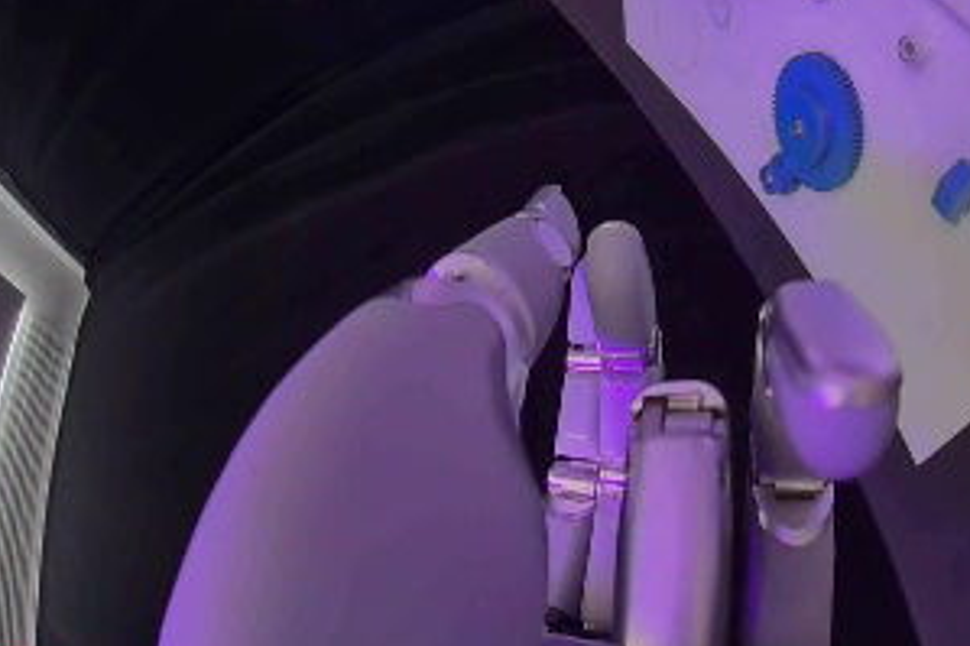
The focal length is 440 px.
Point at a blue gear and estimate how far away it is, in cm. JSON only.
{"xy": [815, 111], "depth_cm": 17.0}
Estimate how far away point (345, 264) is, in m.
0.77
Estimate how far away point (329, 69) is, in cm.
107.0
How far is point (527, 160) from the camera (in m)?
0.73
